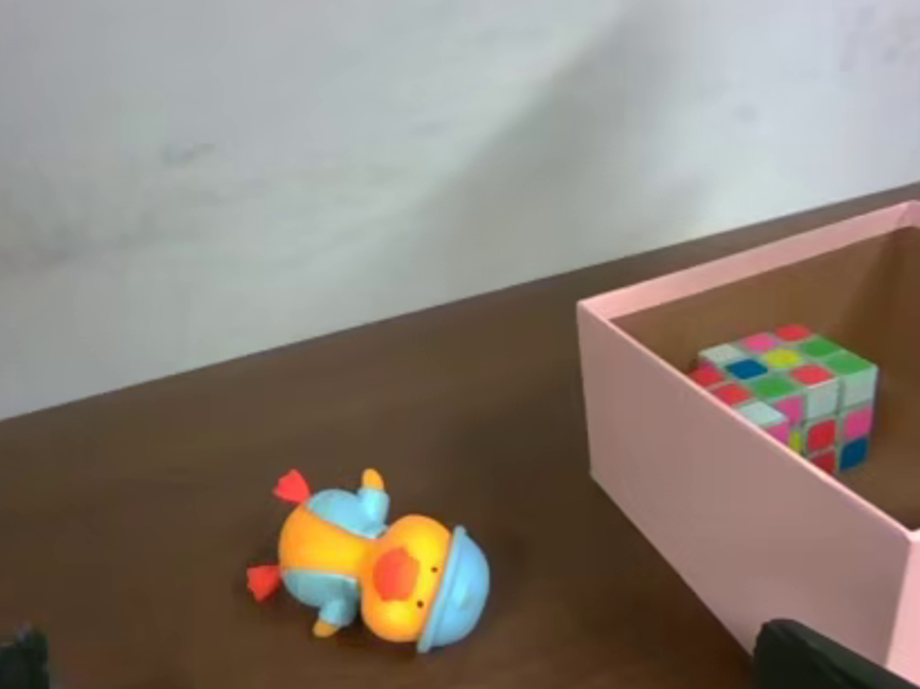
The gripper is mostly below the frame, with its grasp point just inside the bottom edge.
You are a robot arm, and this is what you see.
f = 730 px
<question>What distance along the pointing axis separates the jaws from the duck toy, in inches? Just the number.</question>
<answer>6</answer>
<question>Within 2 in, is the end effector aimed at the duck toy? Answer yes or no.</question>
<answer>no</answer>
